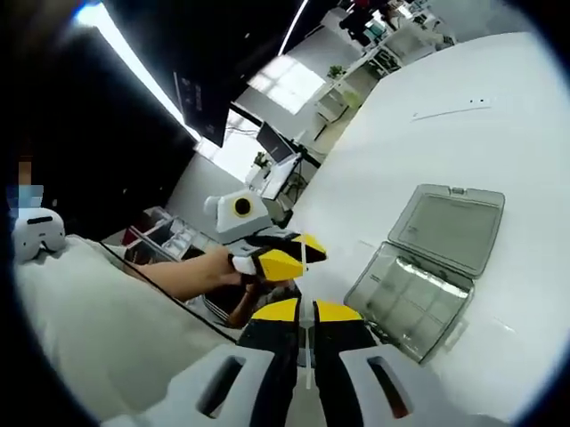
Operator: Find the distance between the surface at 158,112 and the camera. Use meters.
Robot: Approximately 2.041 meters.
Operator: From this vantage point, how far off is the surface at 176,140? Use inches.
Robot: Maybe 122.0 inches.
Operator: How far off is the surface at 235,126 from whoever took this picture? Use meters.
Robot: It's 3.668 meters away.
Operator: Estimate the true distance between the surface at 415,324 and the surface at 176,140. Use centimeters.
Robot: The distance is about 438.3 centimeters.
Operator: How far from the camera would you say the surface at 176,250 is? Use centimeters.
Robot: I'd estimate 219.0 centimeters.
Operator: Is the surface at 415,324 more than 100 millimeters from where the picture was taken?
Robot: Yes
